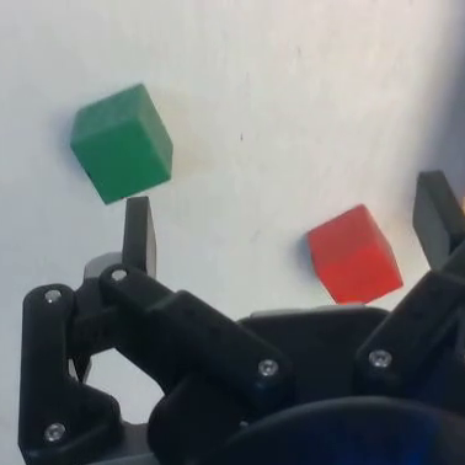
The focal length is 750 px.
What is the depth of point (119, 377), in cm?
68.3
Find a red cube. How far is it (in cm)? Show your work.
Location: (354, 254)
Edges: (317, 277), (387, 242)
Apparent size = sqrt((387 - 317)**2 + (277 - 242)**2) = 78 px
Physical size ~ 5.8 cm
Distance = focal length * physical size / apparent size = 750 * 5.8 / 78 = 55.8 cm
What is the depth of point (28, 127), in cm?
52.5
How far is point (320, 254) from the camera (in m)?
0.550
